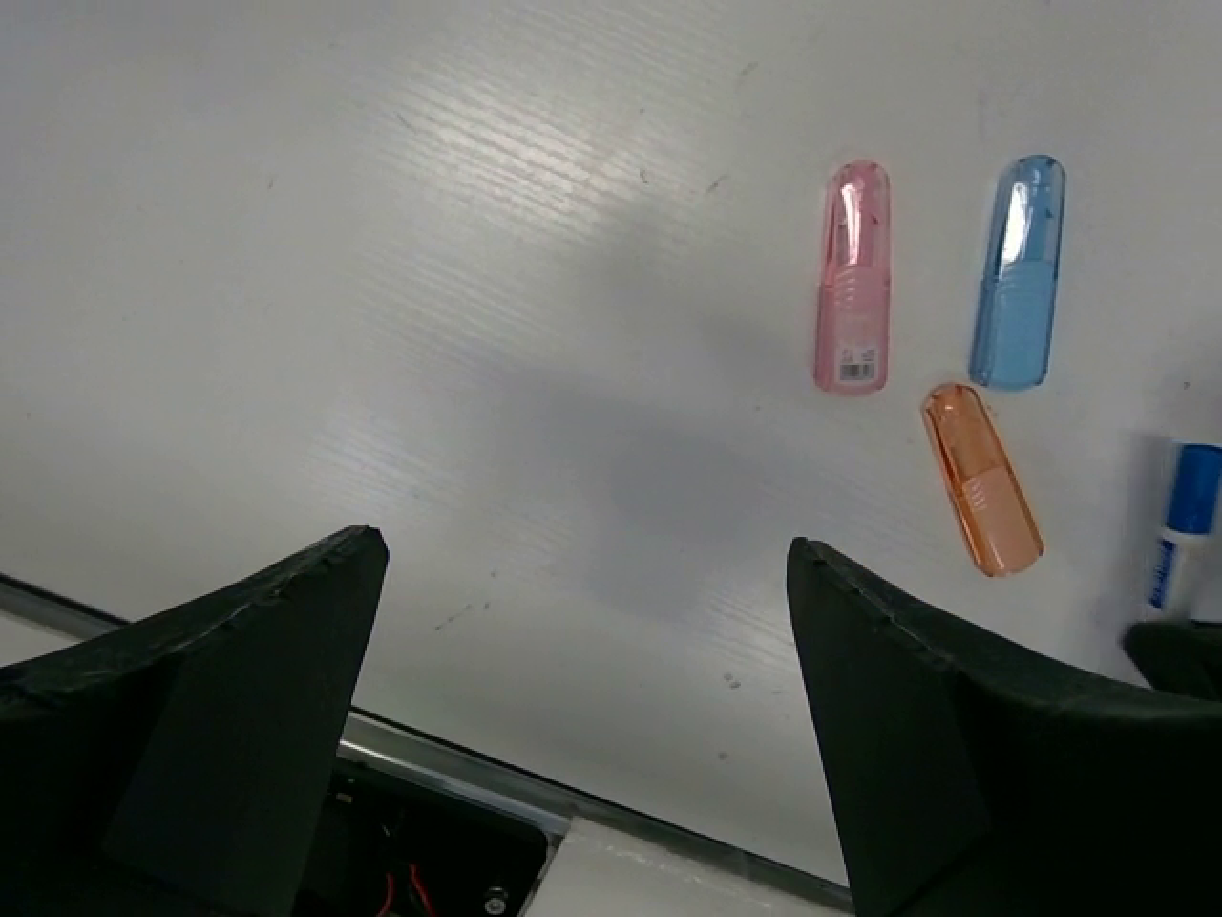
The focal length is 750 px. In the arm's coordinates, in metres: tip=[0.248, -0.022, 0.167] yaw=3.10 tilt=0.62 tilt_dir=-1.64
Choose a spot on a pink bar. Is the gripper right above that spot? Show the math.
Pink bar: pixel (854, 287)
Going straight down, the gripper lands at: (590, 405)
Offset right in the image ≈ 0.098 m
Offset up in the image ≈ 0.048 m
Image right, in the arm's axes = (cos(yaw), sin(yaw)) = (cos(3.10), sin(3.10)) = (-0.999, 0.042)
Image up, in the arm's axes = (-sin(yaw), cos(yaw)) = (-0.042, -0.999)
Move = offset right * image right + offset up * image up = 0.098 * (-0.999, 0.042) + 0.048 * (-0.042, -0.999) = (-0.100, -0.044) m
New position = tip + move = (0.248, -0.022) + (-0.100, -0.044) = (0.148, -0.066) m
Distance to move = sqrt((-0.100)^2 + (-0.044)^2) = 0.109 m
Lined up (within 0.02 m)? 0.109 >= 0.02, so no
